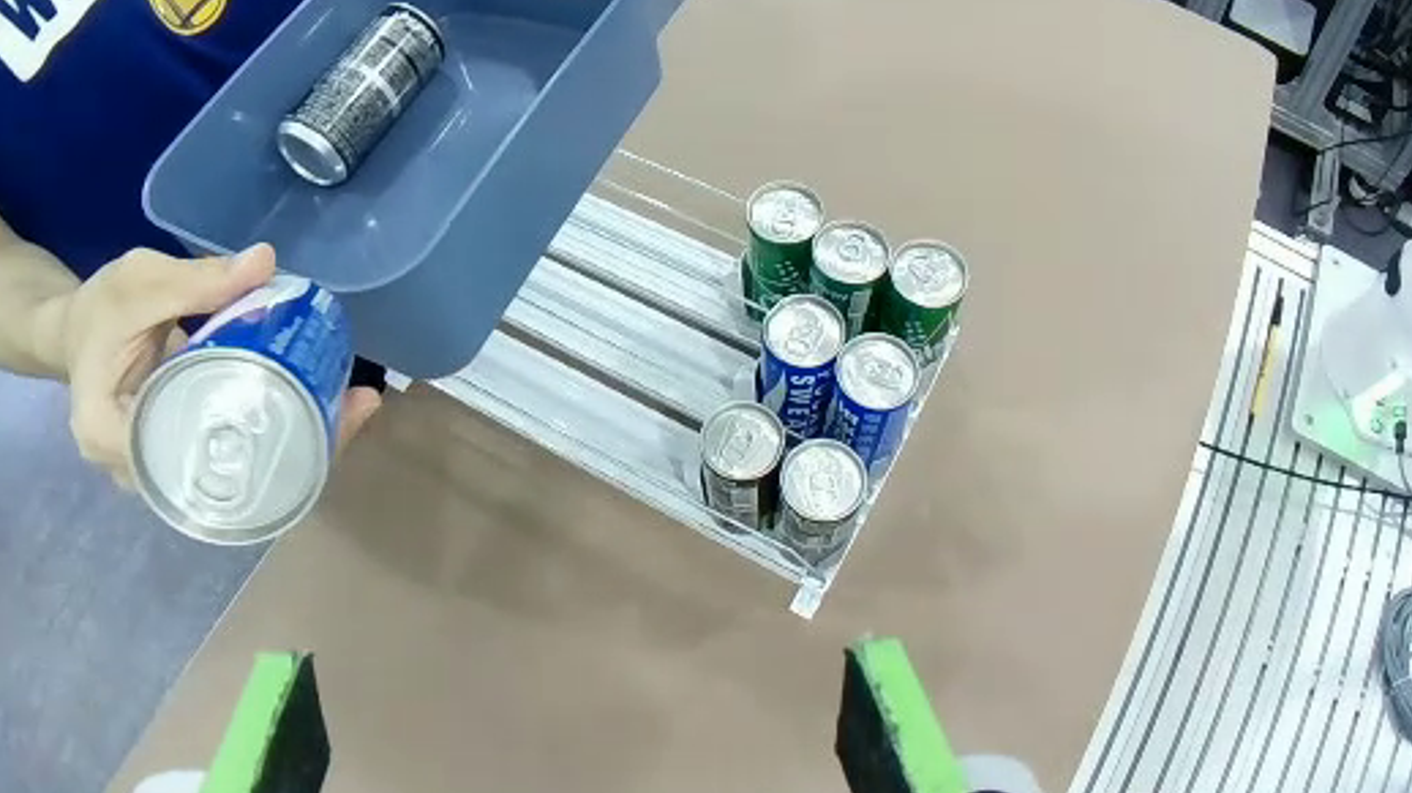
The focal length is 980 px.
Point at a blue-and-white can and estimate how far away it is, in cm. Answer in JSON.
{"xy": [873, 366], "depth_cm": 57.7}
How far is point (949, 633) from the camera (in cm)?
63.2
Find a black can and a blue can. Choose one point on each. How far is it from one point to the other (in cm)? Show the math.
Black can: pixel (396, 53), depth: about 58.3 cm
Blue can: pixel (802, 331), depth: about 59.5 cm
Gap in the image plane: about 30.5 cm
Depth gap = 59.5 - 58.3 = 1.2 cm
Distance = sqrt(gap in the image plane^2 + depth gap^2) = sqrt(30.5^2 + 1.2^2) = 30.5 cm
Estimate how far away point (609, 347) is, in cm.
76.4
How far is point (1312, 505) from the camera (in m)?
0.740
